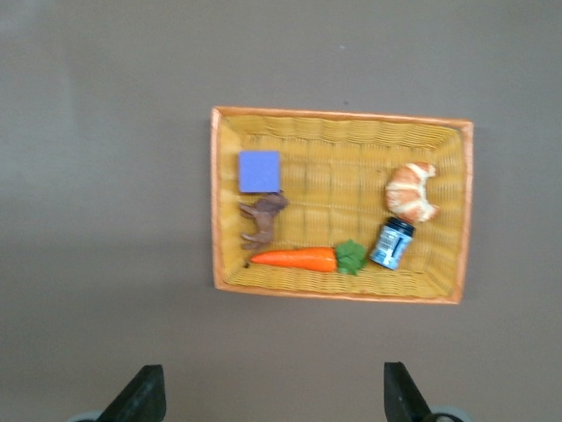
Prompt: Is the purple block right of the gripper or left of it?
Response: left

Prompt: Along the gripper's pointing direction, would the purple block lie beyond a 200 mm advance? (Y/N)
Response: Y

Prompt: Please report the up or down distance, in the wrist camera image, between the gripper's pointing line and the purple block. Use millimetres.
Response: 113 mm up

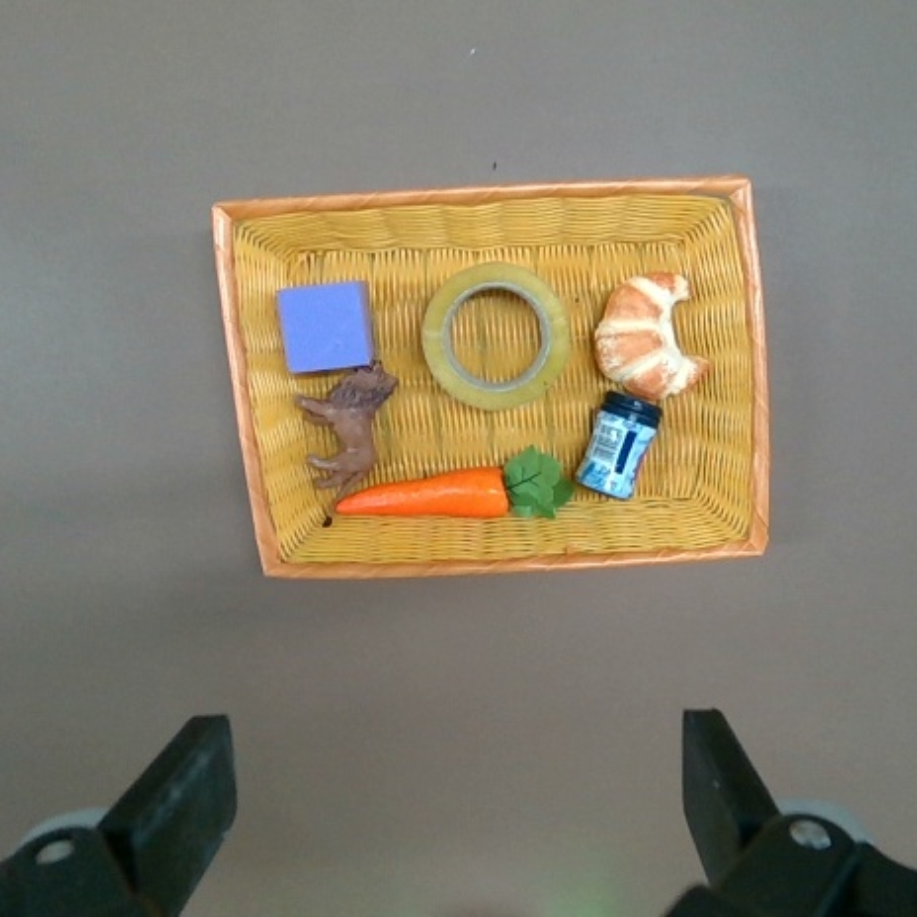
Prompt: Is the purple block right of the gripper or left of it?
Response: left

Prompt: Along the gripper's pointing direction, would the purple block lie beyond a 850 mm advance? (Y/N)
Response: N

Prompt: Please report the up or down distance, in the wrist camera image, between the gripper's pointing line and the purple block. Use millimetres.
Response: 105 mm up

